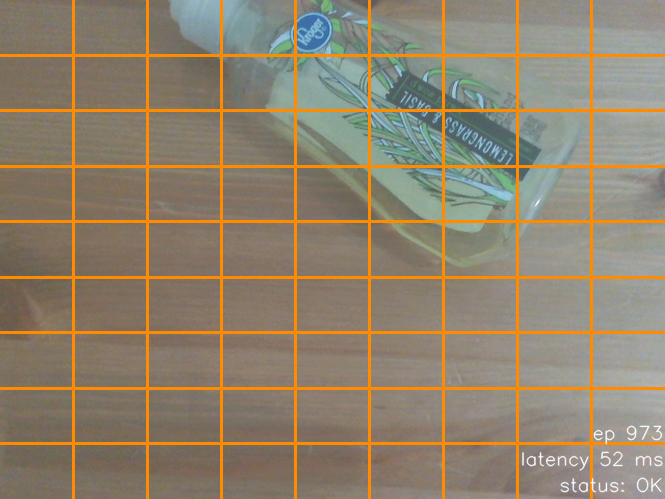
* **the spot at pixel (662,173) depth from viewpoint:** 24.5 cm
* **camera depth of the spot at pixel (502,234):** 21.2 cm
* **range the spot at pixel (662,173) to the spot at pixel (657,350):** 6.8 cm
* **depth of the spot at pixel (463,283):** 23.8 cm
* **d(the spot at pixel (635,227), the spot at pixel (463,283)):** 6.9 cm
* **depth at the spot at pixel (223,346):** 23.6 cm
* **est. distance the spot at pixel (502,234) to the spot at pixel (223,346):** 10.9 cm
